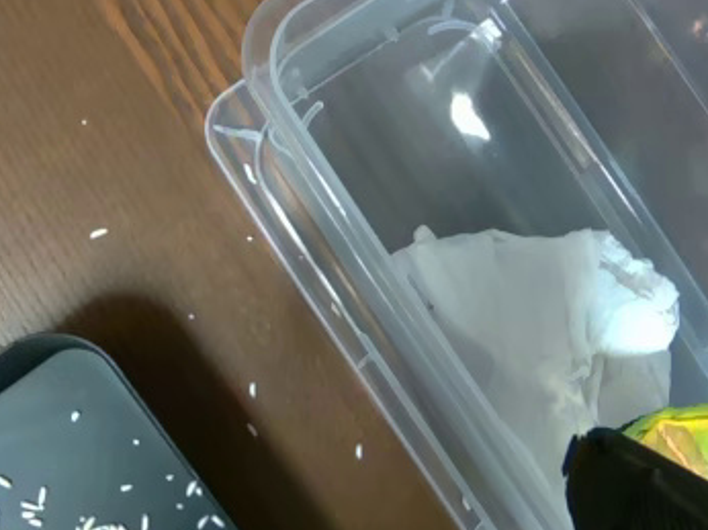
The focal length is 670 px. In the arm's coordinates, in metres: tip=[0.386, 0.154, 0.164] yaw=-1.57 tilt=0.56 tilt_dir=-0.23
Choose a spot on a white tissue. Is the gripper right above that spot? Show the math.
White tissue: pixel (553, 310)
Spot straight below the gripper: (207, 353)
Offset right in the image ~ 0.129 m
Offset up in the image ~ 0.019 m
Image right, in the arm's axes = (cos(yaw), sin(yaw)) = (cos(-1.57), sin(-1.57)) = (0.001, -1.000)
Image up, in the arm's axes = (-sin(yaw), cos(yaw)) = (1.000, 0.001)
Move = offset right * image right + offset up * image up = 0.129 * (0.001, -1.000) + 0.019 * (1.000, 0.001) = (0.019, -0.129) m
Target = tip + move = (0.386, 0.154) + (0.019, -0.129) = (0.405, 0.025) m
Length of the move = sqrt(0.019**2 + (-0.129)**2) = 0.130 m
Lined up (within 0.02 m)? 0.130 >= 0.02, so no
